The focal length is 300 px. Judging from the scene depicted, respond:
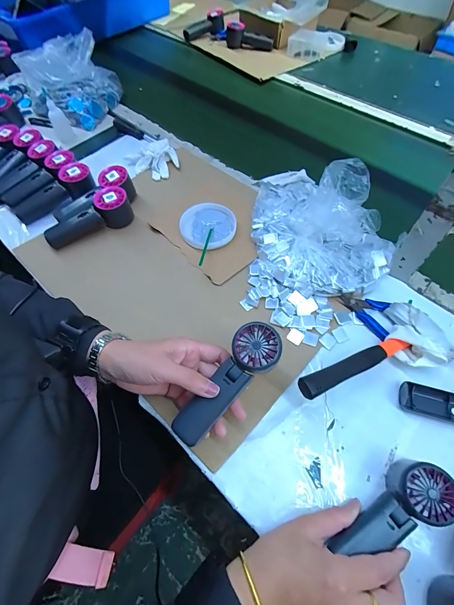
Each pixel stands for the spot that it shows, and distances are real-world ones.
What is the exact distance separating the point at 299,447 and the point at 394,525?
11.4cm

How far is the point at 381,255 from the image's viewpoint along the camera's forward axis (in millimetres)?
481

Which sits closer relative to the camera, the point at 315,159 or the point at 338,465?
the point at 338,465

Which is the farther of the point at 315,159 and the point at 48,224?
the point at 315,159

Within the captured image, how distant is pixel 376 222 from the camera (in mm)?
503

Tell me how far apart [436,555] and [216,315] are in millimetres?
396

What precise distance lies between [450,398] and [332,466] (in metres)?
0.18

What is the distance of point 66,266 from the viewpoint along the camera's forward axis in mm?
533

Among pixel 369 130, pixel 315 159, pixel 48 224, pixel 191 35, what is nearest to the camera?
pixel 48 224

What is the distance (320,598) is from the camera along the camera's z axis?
0.837 feet

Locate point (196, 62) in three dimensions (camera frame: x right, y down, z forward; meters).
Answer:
(-0.104, -0.810, 1.010)

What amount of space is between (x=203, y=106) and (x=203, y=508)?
3.995 feet

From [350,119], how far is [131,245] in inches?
27.48

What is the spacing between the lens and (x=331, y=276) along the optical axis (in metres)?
0.45

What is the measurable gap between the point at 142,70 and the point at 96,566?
1.24 metres

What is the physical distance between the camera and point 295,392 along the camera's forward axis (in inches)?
15.71

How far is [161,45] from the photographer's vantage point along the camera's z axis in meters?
1.11

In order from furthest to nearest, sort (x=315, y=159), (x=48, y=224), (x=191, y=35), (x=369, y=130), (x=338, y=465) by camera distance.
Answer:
(x=191, y=35) → (x=369, y=130) → (x=315, y=159) → (x=48, y=224) → (x=338, y=465)

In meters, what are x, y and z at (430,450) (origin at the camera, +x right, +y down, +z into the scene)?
(0.247, 0.179, 0.362)

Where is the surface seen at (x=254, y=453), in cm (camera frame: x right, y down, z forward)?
(3.3, 18.5, 36.5)

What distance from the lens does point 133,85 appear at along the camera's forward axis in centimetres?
90.1

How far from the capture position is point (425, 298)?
473mm

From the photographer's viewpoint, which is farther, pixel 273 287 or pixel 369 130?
pixel 369 130
